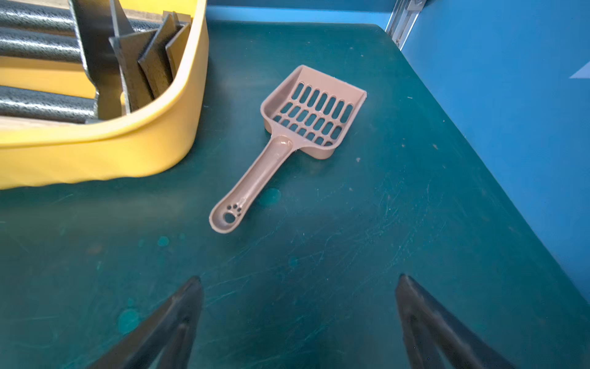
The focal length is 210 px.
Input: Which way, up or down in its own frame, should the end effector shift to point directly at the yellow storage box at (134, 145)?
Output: up
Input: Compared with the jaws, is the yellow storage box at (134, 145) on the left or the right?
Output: left
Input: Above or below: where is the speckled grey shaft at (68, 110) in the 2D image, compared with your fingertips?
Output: Above.
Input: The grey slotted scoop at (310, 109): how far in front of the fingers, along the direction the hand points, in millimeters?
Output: 184
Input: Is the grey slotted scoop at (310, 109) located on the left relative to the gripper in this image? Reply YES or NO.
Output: NO.
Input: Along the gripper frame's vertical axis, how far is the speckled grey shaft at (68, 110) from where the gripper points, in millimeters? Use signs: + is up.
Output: 59
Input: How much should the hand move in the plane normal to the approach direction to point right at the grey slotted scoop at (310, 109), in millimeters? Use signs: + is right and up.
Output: (17, 48)
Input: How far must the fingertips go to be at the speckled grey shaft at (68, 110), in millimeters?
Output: 221
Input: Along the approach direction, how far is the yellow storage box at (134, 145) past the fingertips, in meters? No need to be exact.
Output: 0.07
